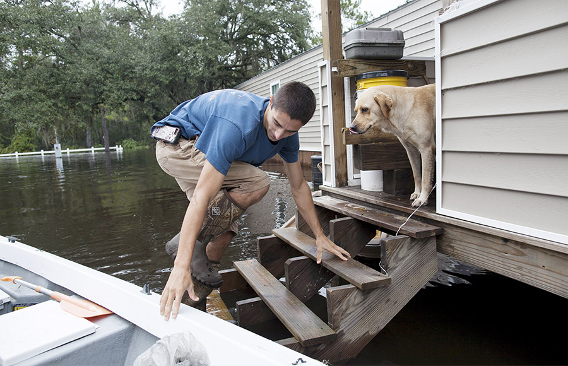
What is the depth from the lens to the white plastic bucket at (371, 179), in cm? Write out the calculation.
Edges: (360, 181), (383, 181)
Real span parallel to the image plane ~ 20.9 cm
Apparent span = 383 - 360 = 23 px
Focal length ~ 380 px
Depth = focal length * real span / apparent span = 380 * 20.9 / 23 = 345.3 cm
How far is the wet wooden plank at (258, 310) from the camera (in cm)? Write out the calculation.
Edges: (236, 321), (271, 310)
Real span parallel to the image plane ~ 25.3 cm
Apparent span = sqrt((271 - 236)**2 + (321 - 310)**2) = 37 px
Depth = focal length * real span / apparent span = 380 * 25.3 / 37 = 259.8 cm
